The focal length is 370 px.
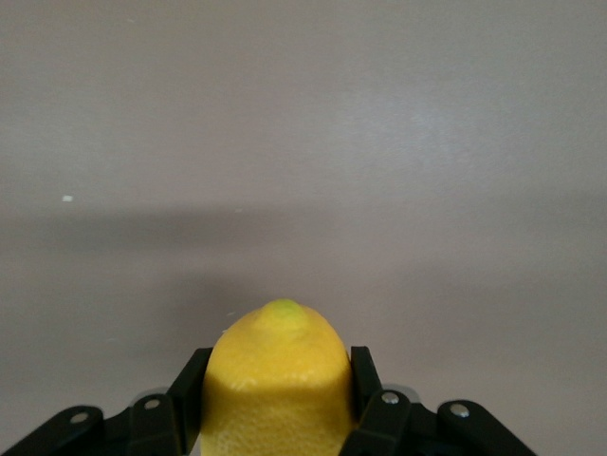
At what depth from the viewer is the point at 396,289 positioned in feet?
0.95

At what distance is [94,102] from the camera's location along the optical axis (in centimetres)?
26.7

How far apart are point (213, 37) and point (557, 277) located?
32.3 centimetres

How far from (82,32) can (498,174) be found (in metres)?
0.32

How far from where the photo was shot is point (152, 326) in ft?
0.95

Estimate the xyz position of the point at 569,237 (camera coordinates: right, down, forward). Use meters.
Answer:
(0.209, 0.007, 0.288)

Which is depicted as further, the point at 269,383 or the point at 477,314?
the point at 477,314

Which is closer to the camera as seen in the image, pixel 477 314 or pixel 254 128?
pixel 254 128

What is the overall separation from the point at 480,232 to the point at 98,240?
29.7 cm

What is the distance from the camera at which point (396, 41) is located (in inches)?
10.46

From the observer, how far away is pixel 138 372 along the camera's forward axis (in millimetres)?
296

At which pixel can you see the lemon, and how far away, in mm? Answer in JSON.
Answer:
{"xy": [279, 380], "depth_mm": 119}

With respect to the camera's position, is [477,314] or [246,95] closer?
[246,95]

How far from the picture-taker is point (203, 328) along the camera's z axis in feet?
0.96

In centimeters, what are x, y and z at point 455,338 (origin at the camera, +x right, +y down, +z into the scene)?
(12.2, 8.9, 29.7)

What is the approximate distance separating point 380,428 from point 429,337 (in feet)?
0.72

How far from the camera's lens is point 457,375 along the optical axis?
0.30 metres

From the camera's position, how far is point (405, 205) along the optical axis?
282 millimetres
